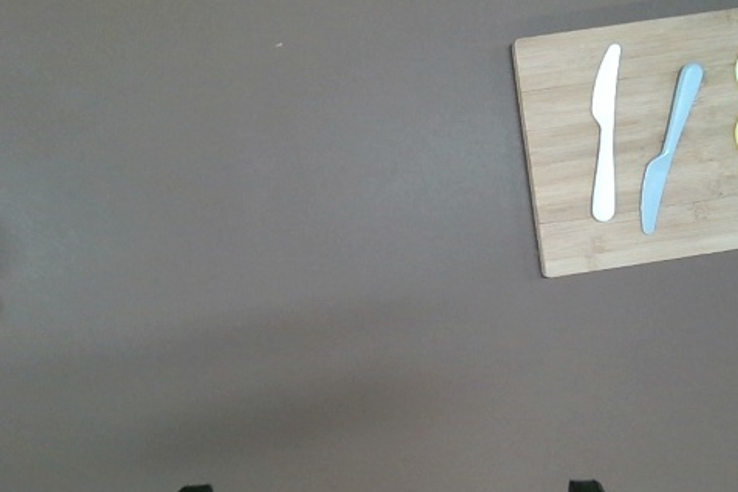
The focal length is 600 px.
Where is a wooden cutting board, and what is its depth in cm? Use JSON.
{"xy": [726, 201], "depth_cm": 60.8}
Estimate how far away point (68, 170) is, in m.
0.589
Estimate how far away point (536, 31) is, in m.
0.595
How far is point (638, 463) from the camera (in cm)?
63.8
